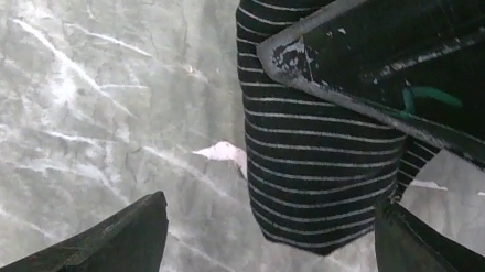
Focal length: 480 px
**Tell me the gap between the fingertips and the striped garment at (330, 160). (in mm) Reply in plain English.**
The separation between the fingertips and the striped garment measures 28 millimeters.

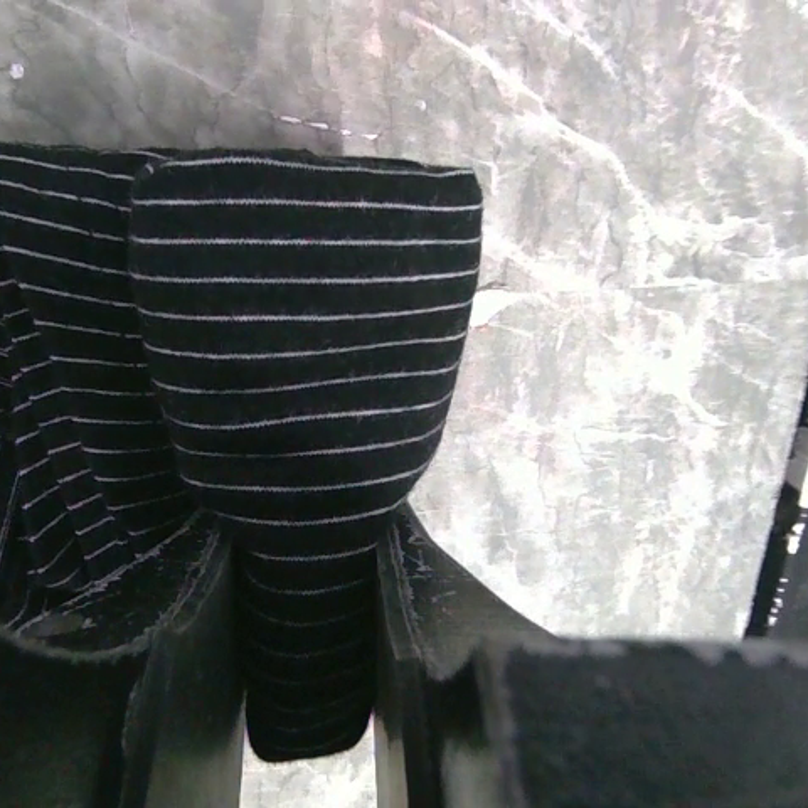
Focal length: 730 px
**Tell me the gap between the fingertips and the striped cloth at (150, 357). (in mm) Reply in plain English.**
The separation between the fingertips and the striped cloth measures 59 millimeters.

